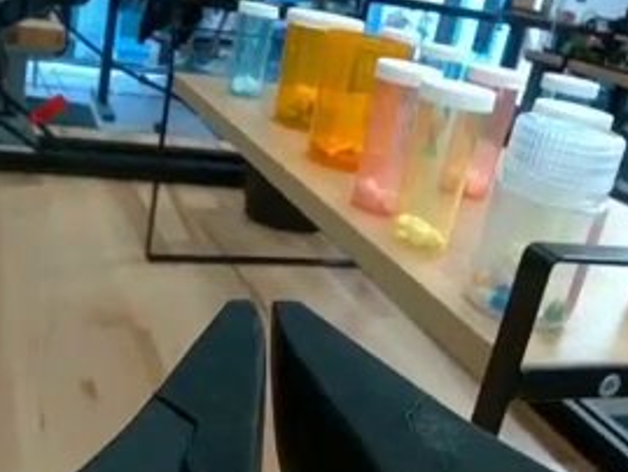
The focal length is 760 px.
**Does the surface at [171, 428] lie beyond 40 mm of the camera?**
yes

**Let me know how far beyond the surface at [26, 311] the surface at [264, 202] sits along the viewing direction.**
250 mm

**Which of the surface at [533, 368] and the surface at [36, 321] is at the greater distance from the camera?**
the surface at [36, 321]

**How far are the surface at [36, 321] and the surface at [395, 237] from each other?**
265 mm

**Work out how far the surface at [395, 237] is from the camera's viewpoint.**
302 mm

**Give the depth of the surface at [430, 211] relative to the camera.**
299 mm

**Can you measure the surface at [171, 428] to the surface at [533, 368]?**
171 mm

